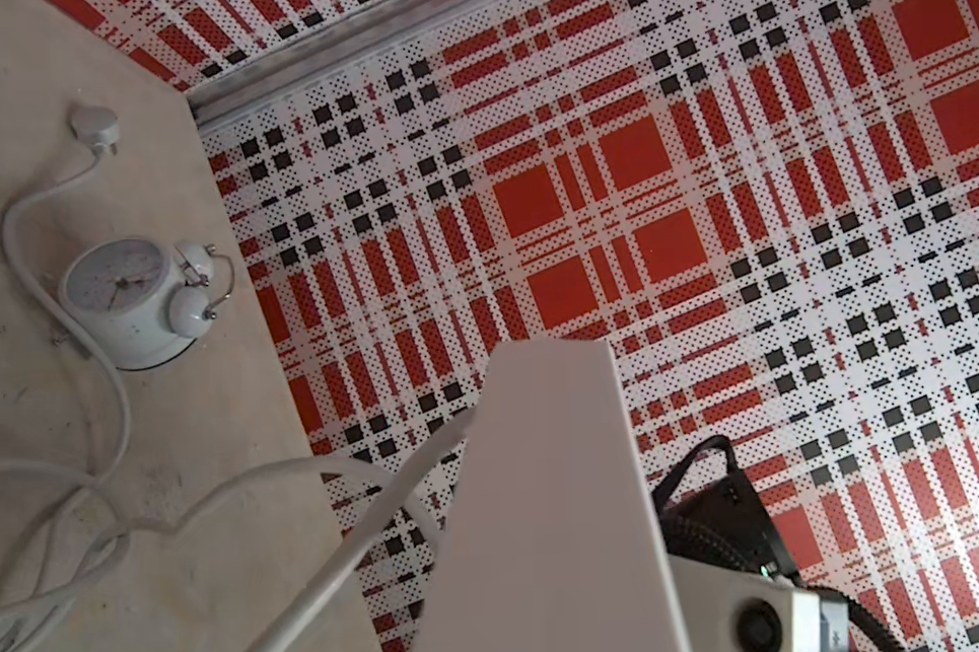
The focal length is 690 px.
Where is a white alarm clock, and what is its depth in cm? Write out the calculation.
Position in the image: (144, 290)
Edge pixels: (111, 242), (195, 338)
Size in pixels = √((195 - 111)² + (338 - 242)²) = 128 px
Physical size ≈ 8.9 cm
Distance = focal length · physical size / size in pixels = 690 · 8.9 / 128 = 48.0 cm
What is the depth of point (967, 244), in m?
0.806
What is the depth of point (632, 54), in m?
0.838
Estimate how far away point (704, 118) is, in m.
0.831
